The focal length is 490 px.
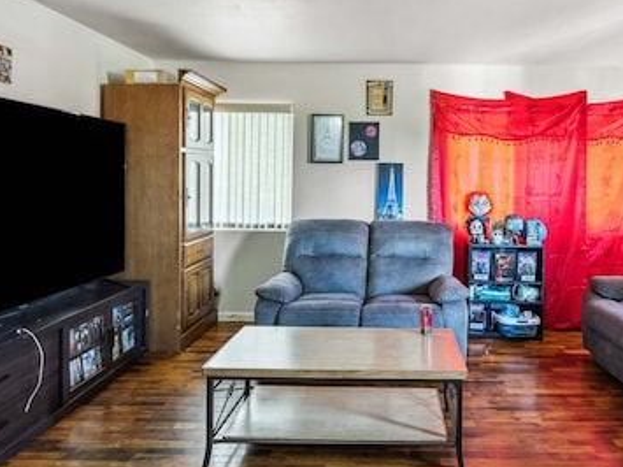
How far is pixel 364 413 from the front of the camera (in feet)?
7.99

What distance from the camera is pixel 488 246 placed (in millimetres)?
3820

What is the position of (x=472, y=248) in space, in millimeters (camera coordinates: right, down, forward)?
(1343, 119, 3877)

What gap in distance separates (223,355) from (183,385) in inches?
35.0

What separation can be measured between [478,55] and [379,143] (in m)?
1.10

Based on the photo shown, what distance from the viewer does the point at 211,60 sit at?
4.31 metres

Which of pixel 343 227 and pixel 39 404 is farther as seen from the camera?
pixel 343 227

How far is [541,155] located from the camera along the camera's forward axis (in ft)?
12.7

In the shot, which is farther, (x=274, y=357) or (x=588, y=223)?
(x=588, y=223)

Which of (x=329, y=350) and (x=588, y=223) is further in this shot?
(x=588, y=223)

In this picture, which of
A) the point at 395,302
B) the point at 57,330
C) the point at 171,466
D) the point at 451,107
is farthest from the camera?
the point at 451,107

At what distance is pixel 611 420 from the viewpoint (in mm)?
2464

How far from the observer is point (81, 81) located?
3.46 meters

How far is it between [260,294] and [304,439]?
1.24m

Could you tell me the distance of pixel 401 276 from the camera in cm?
368

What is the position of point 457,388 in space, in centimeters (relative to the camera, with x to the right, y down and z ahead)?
(63, 66, 208)

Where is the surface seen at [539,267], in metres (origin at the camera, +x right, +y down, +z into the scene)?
(1.89, 0.28, 3.82)

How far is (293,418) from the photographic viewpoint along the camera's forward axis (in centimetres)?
243

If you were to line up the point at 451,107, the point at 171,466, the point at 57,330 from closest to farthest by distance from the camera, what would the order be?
the point at 171,466, the point at 57,330, the point at 451,107

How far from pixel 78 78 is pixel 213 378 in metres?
2.32

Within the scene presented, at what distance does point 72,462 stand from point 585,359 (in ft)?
10.2

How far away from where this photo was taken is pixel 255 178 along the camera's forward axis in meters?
4.39

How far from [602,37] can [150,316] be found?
12.3ft
